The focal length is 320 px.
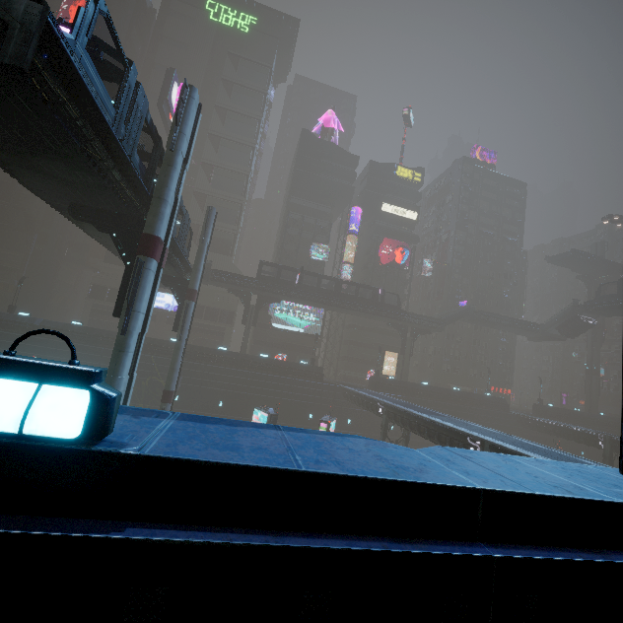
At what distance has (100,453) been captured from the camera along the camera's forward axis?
1.76m

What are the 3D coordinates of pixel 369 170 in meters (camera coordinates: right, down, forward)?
(11.28, -27.68, 61.80)

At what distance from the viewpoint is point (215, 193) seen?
2317 inches

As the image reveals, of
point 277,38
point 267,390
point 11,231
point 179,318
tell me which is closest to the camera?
point 179,318

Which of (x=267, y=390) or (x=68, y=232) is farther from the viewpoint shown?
(x=68, y=232)

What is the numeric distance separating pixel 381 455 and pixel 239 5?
91.7 metres

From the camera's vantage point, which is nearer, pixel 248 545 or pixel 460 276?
pixel 248 545

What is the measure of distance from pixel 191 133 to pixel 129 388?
13241 millimetres

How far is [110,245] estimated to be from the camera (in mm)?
22013

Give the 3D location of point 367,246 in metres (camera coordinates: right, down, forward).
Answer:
(11.03, -12.80, 62.54)

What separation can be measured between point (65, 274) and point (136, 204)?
54.8 m

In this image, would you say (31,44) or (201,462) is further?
(31,44)

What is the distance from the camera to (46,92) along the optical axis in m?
8.26

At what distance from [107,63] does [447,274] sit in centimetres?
6212

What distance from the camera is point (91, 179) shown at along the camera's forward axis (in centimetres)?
1230

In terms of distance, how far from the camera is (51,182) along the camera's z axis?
13.2 m

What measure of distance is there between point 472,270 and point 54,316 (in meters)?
79.5

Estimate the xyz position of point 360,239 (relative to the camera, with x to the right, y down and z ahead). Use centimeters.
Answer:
(1048, -1557, 6780)

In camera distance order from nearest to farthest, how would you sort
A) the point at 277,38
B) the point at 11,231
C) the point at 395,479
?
the point at 395,479
the point at 11,231
the point at 277,38

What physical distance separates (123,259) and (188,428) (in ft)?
50.4

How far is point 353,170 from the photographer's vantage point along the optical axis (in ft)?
205

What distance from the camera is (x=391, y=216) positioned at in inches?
2457

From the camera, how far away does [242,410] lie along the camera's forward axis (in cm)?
4152
